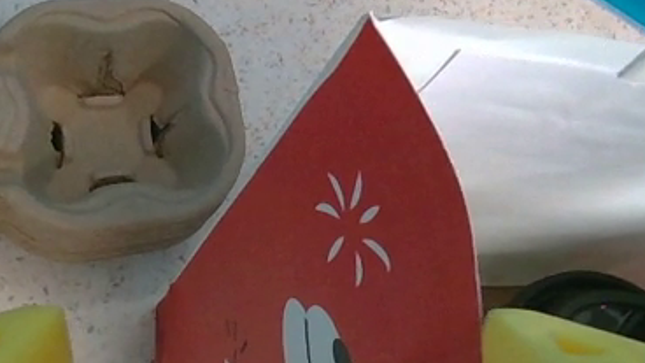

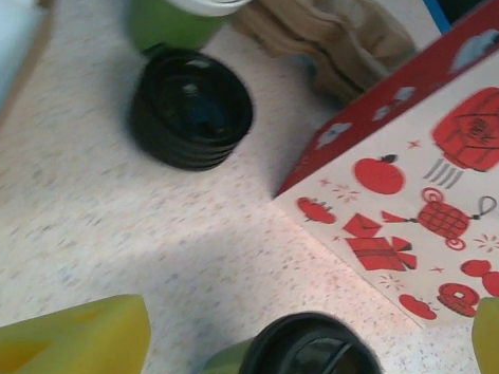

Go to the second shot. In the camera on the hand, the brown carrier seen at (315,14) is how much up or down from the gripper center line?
You need 2.6 cm up.
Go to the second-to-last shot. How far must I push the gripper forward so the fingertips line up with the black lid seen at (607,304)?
The black lid seen at (607,304) is 12.2 cm ahead.
